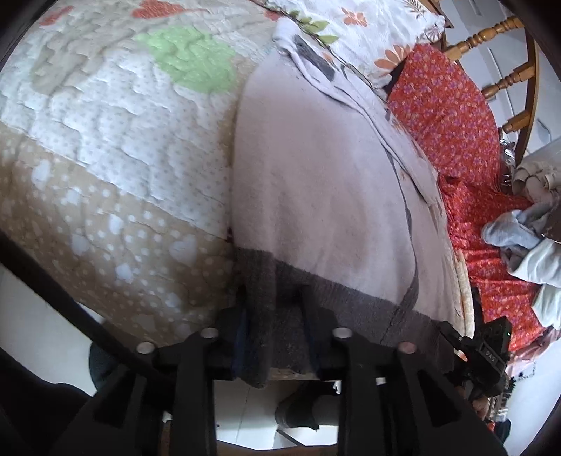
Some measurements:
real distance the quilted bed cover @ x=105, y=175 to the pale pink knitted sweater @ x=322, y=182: 5 inches
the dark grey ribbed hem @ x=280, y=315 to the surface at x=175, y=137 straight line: 4 inches
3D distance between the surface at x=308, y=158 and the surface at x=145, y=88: 5 inches
